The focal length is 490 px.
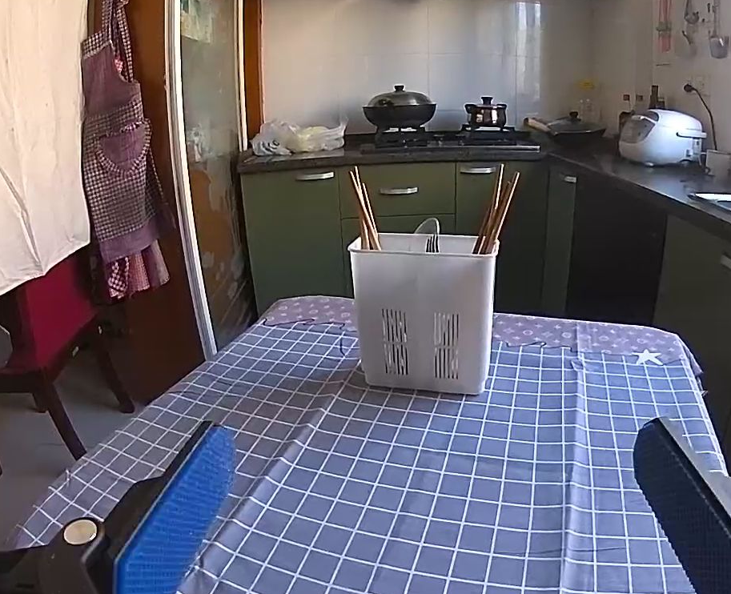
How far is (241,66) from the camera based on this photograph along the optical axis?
1.921 m

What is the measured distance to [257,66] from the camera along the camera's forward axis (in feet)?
7.007

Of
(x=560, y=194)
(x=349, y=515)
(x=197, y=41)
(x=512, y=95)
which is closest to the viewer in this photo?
(x=349, y=515)

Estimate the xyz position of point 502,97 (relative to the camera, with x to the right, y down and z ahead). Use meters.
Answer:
(0.661, -0.999, 2.249)

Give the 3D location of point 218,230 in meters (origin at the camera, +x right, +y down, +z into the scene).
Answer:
(-0.534, -0.235, 1.726)

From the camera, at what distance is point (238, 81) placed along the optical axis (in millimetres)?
1924

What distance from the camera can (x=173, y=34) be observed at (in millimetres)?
1164

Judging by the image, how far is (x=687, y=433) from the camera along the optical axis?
0.391 m

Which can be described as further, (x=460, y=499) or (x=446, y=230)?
(x=446, y=230)

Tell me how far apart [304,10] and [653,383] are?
2.291 meters

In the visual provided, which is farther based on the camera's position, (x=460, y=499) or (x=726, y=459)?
(x=726, y=459)

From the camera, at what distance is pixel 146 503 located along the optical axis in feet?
0.266

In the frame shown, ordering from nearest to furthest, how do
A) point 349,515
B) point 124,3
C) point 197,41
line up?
point 349,515, point 124,3, point 197,41

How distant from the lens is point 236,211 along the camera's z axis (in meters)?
1.948

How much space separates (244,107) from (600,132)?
158.2 centimetres

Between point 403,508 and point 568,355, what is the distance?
0.302m

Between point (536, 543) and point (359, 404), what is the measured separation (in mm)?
240

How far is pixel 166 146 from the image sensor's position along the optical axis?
1.303 m

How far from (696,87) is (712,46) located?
19.7cm

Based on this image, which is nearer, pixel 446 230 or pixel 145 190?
pixel 145 190

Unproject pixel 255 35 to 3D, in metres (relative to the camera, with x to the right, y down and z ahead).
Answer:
(-0.553, -1.217, 2.056)

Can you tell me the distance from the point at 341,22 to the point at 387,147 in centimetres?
75.5

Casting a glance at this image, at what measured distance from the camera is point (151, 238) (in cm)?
140.6
